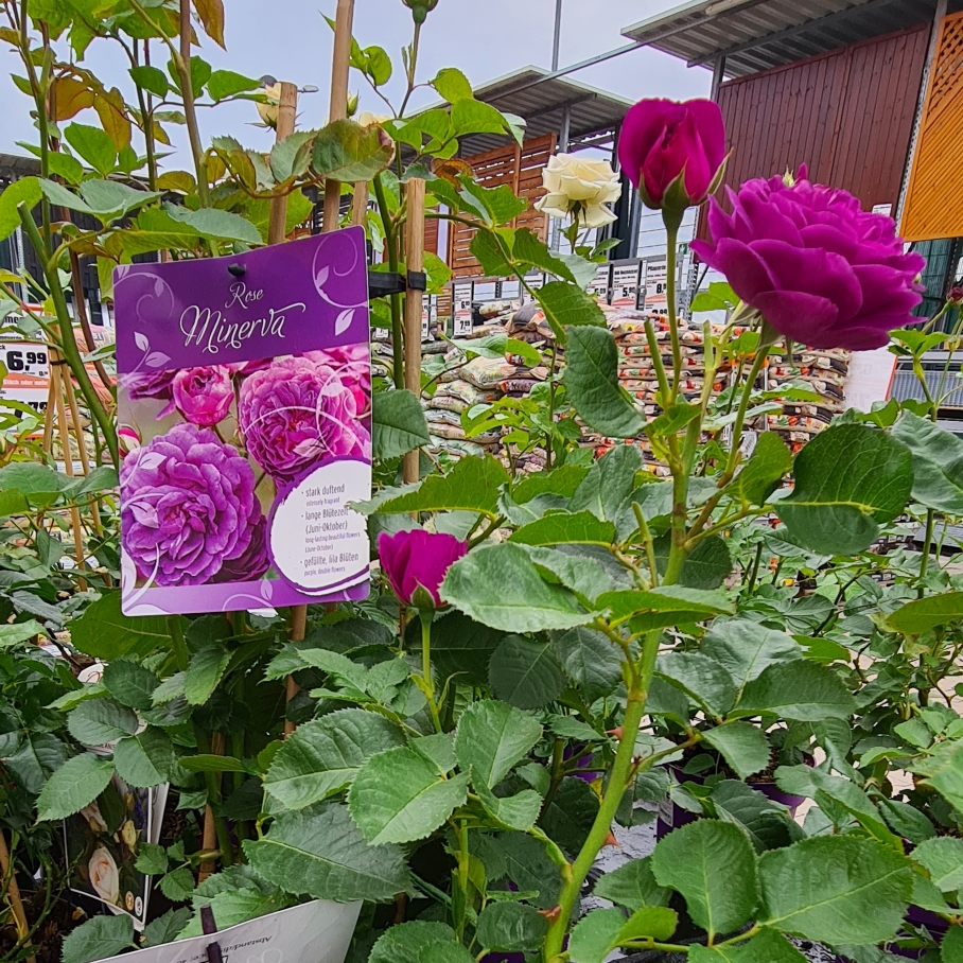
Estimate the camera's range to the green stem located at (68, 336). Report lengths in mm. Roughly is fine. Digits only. 470
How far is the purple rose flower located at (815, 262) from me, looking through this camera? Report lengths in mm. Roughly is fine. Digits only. 309
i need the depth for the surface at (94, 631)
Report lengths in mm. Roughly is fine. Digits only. 474
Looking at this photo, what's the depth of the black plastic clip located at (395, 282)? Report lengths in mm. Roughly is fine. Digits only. 466
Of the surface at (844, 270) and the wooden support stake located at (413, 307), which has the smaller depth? surface at (844, 270)
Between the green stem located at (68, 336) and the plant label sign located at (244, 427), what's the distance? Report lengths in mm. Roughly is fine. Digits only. 107
